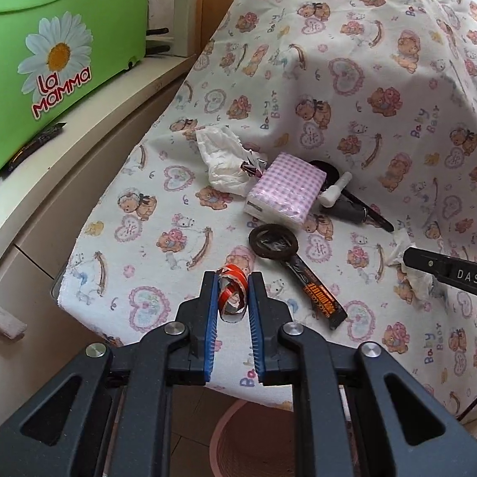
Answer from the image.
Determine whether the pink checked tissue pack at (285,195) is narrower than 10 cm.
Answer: yes
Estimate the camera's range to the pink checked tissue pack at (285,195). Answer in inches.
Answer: 8.4 in
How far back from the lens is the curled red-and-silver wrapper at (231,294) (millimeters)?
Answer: 108 mm
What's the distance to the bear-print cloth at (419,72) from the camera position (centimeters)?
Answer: 15.8 cm
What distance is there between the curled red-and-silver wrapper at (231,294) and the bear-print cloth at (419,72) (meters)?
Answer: 0.241 m
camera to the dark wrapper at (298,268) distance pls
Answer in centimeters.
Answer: 19.9 cm
